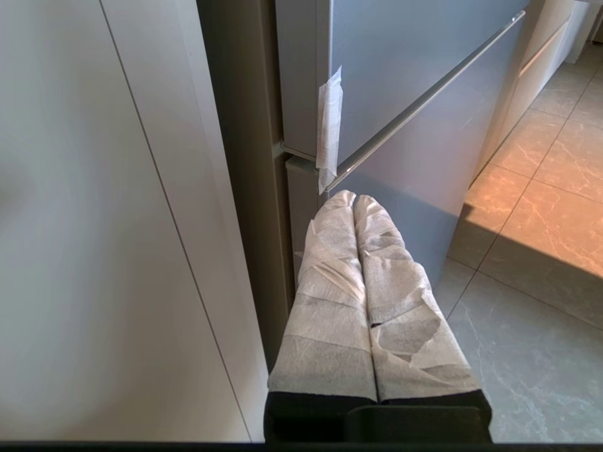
depth to the point at (16,387)	0.239 m
extra depth of the point at (299,104) over the point at (5,47)	0.129 m
the point at (575,295) distance to camera	1.193 m
